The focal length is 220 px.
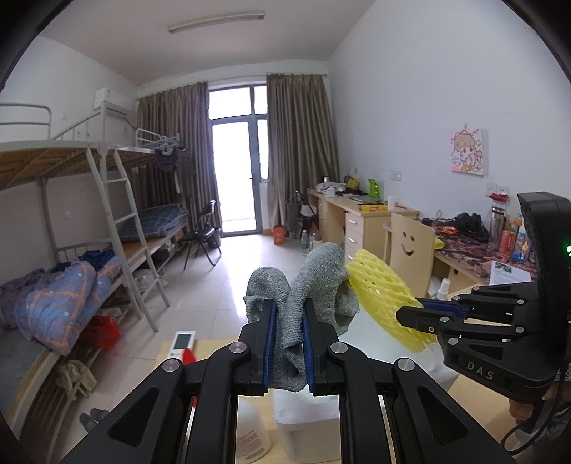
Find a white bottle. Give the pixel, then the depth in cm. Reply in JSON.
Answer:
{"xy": [250, 428], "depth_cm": 15.4}

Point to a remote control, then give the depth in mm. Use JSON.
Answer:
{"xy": [184, 344], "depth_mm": 378}

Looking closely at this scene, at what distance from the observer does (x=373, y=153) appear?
221.6cm

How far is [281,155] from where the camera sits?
3.197 meters

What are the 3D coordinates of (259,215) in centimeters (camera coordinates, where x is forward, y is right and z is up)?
(363.2, -47.2, 54.8)

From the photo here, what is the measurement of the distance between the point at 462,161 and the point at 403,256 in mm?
819

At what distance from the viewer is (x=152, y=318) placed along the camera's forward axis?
1567mm

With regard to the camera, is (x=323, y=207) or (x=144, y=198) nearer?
(x=323, y=207)

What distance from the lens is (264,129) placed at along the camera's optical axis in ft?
10.537

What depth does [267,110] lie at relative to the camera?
2967 millimetres

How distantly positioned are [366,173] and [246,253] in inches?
73.46

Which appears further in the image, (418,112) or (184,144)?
(184,144)

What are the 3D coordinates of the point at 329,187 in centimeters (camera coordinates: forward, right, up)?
(269.4, 53.1, 77.7)

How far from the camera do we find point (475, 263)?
2.103 feet

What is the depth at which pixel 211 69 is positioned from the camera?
101.53 inches

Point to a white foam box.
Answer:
(403, 350)

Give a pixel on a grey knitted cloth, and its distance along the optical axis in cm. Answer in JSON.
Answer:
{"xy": [307, 289], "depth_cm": 12.0}

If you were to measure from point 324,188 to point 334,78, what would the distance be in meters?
1.964

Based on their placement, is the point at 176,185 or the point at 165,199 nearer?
the point at 176,185

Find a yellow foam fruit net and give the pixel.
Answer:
(378, 286)

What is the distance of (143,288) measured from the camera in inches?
64.68

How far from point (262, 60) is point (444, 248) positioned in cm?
376.9
